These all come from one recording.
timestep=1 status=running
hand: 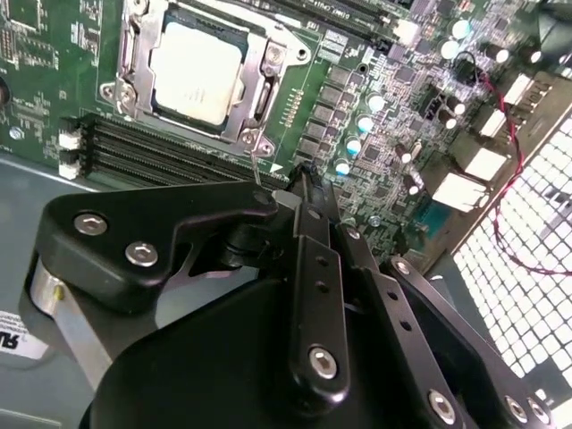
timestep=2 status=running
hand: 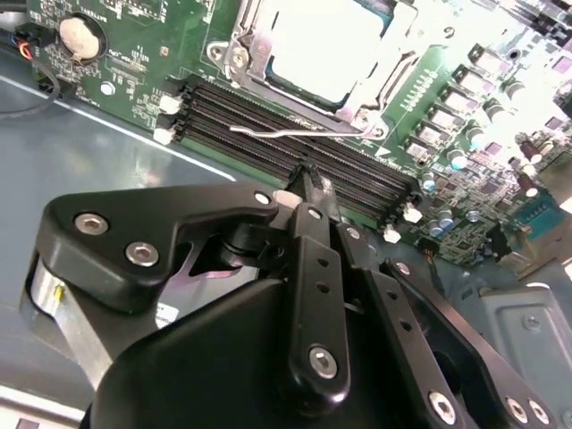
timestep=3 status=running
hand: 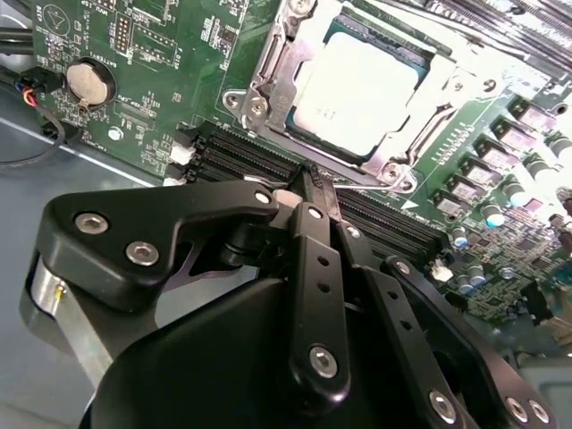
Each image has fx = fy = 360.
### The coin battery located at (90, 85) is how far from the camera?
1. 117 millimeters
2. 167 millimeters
2.

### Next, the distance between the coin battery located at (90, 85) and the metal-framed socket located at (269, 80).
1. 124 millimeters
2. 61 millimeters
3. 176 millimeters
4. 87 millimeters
4.

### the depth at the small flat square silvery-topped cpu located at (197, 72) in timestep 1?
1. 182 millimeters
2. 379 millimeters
1.

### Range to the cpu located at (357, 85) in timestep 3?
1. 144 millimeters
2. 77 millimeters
1.

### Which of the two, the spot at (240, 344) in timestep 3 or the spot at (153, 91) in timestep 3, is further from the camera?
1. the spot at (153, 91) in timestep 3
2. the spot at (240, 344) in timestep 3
1.

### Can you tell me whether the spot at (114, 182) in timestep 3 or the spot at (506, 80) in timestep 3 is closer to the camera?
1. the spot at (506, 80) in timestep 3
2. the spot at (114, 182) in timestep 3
1.

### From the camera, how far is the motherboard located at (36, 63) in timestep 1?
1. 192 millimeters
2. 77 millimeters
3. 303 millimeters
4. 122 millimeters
1.

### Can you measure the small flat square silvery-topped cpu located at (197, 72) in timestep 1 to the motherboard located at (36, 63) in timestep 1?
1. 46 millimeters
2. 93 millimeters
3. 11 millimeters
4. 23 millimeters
2.

